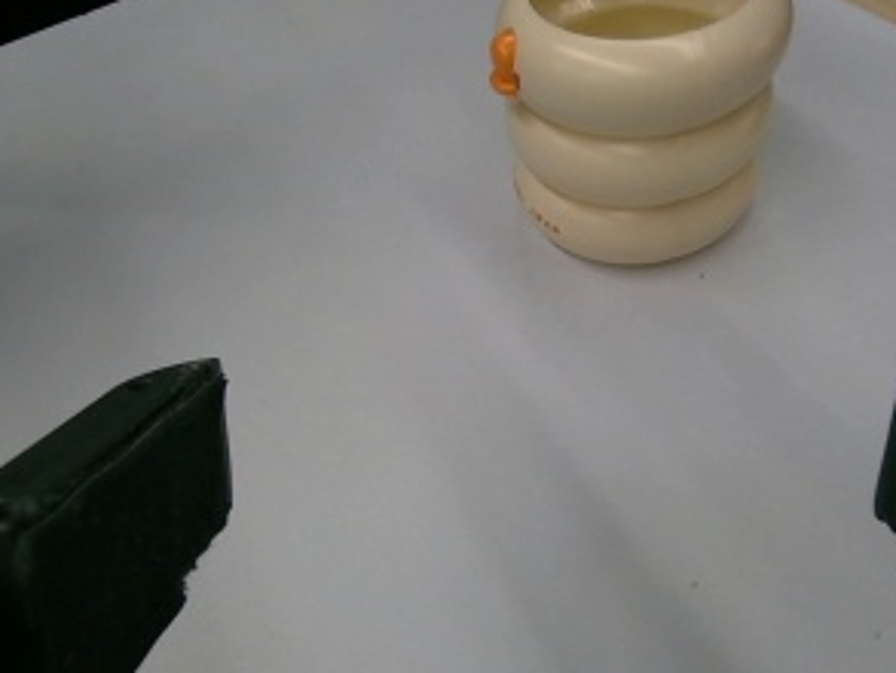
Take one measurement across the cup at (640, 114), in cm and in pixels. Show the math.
True size ≈ 9.1 cm
Endpoints: (512, 114), (766, 114)
Size in pixels = 766 - 512 = 254 px
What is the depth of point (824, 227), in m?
0.278
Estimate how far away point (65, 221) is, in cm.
35.6
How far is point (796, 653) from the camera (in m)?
0.189
